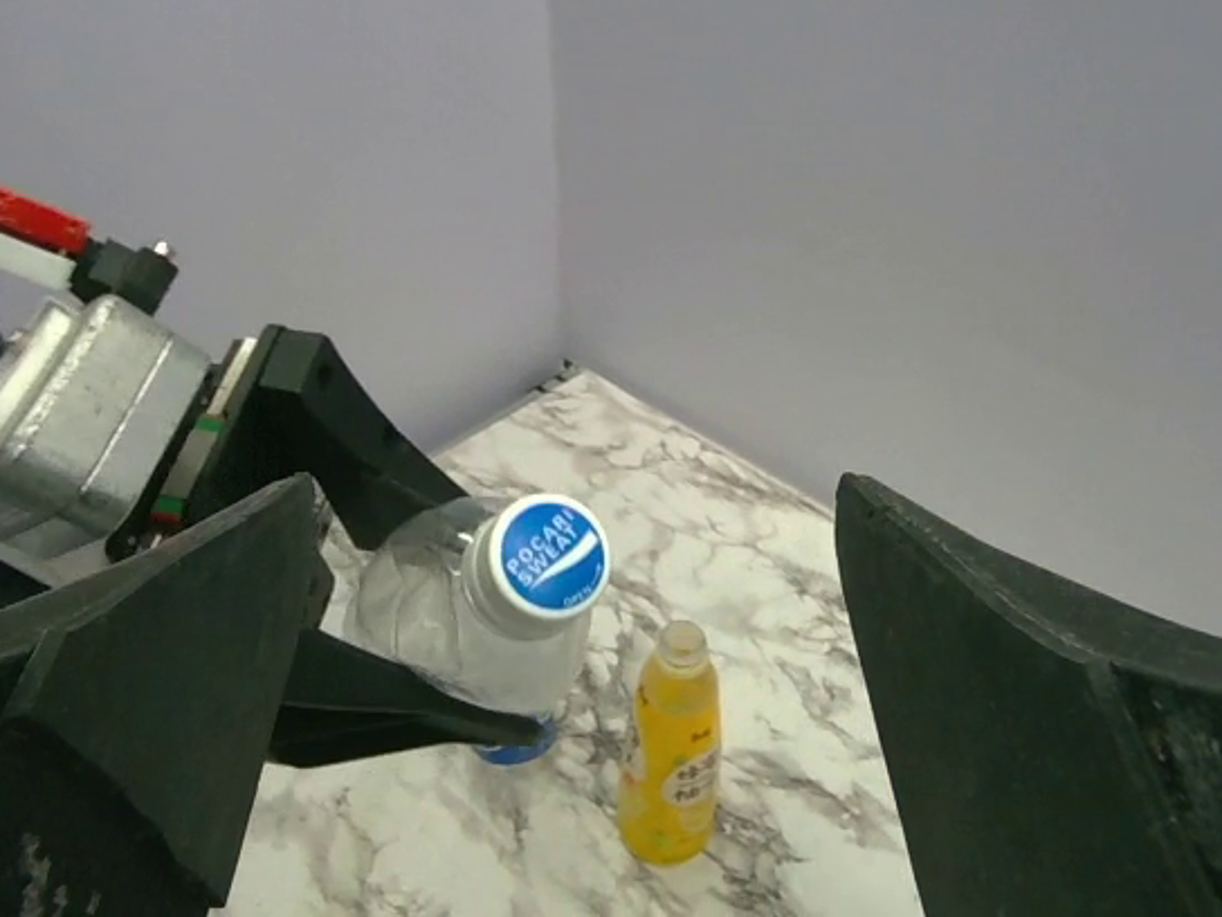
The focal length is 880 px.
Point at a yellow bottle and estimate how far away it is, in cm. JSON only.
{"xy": [672, 749], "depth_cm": 51.9}
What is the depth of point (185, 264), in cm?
68.0
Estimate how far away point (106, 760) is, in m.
0.088
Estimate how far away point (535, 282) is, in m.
0.996
